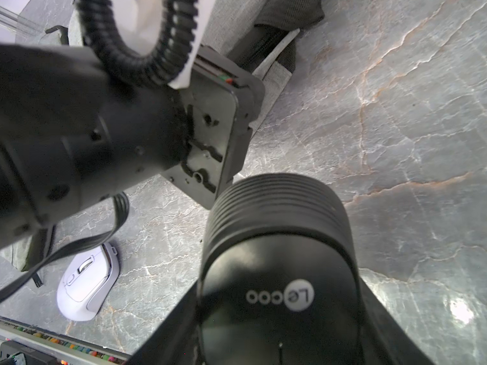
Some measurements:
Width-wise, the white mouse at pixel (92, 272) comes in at 2 in.
